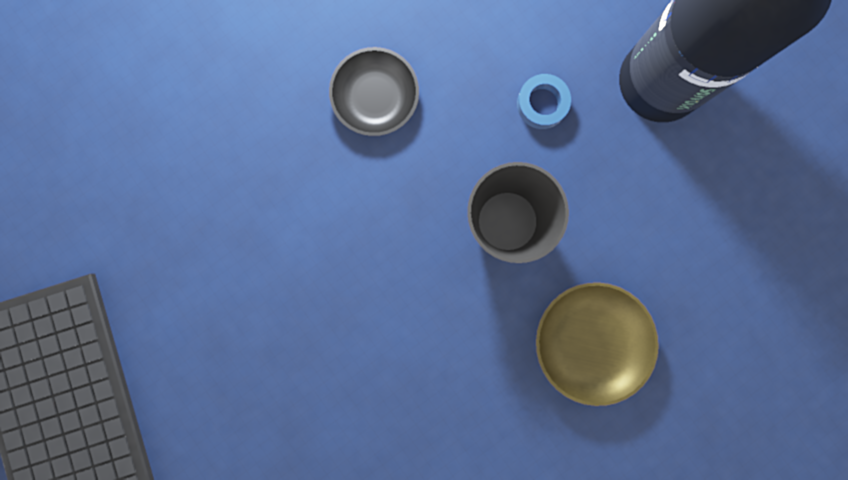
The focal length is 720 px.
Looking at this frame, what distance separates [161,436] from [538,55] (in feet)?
1.753

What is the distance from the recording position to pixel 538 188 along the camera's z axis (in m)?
0.679

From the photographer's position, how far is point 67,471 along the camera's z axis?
691mm

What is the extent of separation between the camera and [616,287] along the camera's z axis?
2.293 ft

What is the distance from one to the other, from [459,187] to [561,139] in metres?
0.114

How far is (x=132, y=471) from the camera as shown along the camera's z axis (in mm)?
691

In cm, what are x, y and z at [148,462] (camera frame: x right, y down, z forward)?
(-26.8, 21.6, 70.5)

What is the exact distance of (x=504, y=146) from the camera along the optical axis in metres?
0.732

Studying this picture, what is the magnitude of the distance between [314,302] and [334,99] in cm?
20.3

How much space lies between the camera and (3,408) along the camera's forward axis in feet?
2.282

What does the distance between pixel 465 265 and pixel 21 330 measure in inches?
17.15

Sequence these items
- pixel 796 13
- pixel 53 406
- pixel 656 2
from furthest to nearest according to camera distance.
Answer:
pixel 656 2
pixel 53 406
pixel 796 13

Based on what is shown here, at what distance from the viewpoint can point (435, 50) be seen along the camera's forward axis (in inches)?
29.10

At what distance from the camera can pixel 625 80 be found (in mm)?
714

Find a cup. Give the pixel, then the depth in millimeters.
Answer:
(518, 212), 723 millimeters

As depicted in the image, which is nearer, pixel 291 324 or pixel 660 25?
pixel 660 25

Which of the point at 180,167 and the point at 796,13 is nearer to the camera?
the point at 796,13

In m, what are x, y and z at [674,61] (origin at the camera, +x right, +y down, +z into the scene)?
(0.206, -0.147, 0.597)
